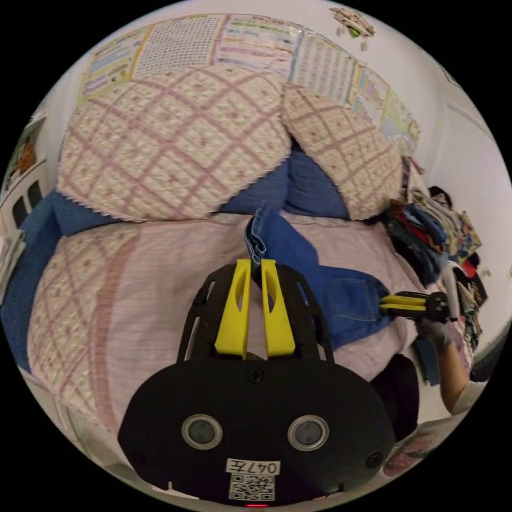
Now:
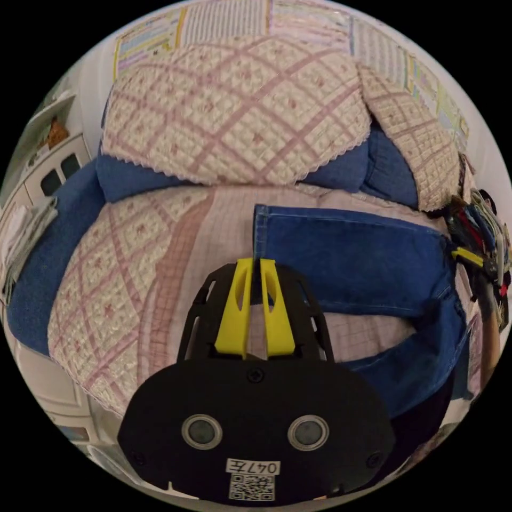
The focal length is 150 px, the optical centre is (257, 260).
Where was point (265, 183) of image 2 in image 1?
[184, 217]
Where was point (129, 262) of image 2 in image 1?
[79, 292]
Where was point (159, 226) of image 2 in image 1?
[100, 262]
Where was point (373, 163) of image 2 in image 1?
[294, 183]
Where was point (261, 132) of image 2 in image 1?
[174, 172]
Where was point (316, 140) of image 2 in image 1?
[225, 173]
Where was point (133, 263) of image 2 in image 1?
[82, 294]
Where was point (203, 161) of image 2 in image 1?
[130, 203]
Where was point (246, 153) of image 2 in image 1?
[164, 193]
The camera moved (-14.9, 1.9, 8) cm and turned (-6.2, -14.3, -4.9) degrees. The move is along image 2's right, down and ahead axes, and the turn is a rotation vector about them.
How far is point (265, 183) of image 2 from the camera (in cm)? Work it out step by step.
Same point in image 1: (184, 217)
Lens distortion: too large to triangulate
Estimated depth: about 44.1 cm
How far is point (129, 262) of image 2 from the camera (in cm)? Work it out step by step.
Same point in image 1: (79, 292)
Lens distortion: too large to triangulate
Estimated depth: about 29.8 cm
